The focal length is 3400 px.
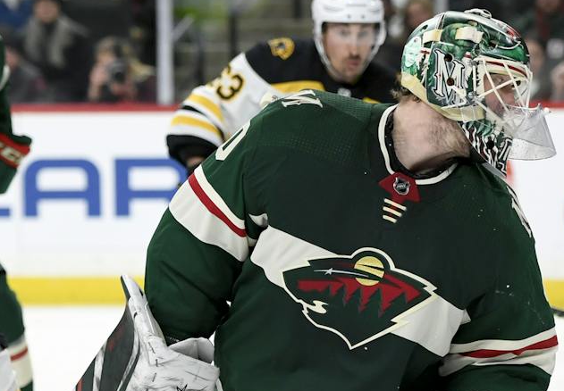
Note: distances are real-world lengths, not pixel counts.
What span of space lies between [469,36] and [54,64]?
34.1 ft

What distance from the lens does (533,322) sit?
5.18 m

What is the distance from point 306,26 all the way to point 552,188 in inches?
78.9

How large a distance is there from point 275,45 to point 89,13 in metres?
6.69

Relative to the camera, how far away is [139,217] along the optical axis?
14.5 metres

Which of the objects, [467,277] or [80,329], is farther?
[80,329]

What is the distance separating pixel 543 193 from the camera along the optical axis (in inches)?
557

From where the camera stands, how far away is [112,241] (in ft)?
47.6

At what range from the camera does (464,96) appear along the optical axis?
15.9ft

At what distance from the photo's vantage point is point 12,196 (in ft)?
47.5

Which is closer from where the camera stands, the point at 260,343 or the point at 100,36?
the point at 260,343

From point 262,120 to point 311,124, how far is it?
0.30 ft

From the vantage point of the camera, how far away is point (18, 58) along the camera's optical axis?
1521cm

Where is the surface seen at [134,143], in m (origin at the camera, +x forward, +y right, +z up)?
(14.50, -0.63, 0.22)

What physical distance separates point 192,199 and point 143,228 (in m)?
9.24

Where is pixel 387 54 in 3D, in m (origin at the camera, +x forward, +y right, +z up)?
(14.85, 0.46, 0.61)

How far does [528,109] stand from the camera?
4.88m

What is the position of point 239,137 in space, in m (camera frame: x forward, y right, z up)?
(5.23, -0.06, 0.09)

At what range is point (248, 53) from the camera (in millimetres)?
8842

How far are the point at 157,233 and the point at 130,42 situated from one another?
9959mm
